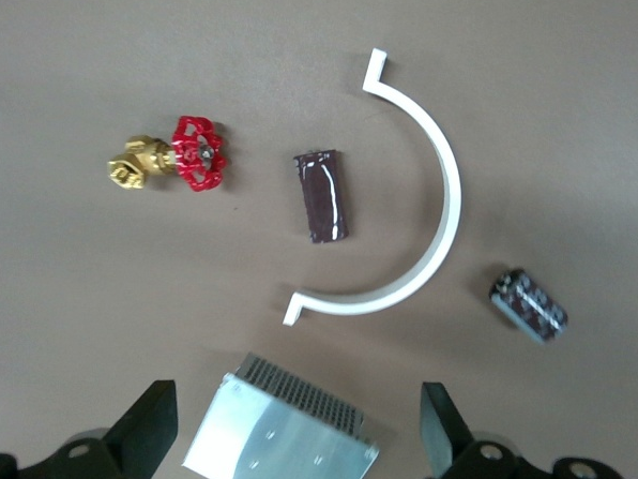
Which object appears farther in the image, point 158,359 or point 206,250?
point 158,359

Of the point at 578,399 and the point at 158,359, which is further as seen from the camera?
the point at 158,359

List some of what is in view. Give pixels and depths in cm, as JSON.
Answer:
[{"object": "red-handled brass valve", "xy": [182, 159], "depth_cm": 26.7}, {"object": "capacitor", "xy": [322, 196], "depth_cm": 29.1}, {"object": "small black block", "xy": [529, 305], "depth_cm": 27.4}, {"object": "grey metal box", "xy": [279, 446], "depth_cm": 31.7}, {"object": "white curved bracket", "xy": [454, 200], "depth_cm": 27.3}]

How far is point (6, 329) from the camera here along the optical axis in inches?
14.76

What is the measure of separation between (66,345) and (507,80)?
414 mm

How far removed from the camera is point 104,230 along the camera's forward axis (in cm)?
33.8

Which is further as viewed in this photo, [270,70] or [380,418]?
[380,418]

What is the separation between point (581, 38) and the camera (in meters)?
0.259

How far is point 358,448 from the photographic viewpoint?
12.07 inches

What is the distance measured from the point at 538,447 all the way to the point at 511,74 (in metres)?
0.286

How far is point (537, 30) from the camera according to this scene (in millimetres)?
262

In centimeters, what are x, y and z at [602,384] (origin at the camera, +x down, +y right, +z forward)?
(11.0, 21.5, 30.8)

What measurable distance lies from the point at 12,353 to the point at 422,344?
368 mm

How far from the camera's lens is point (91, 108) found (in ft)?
1.037

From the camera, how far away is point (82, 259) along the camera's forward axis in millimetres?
347

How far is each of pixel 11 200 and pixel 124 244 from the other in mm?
103

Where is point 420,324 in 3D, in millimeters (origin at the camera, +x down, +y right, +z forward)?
(65, 78, 318)

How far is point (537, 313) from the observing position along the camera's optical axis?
0.275 meters
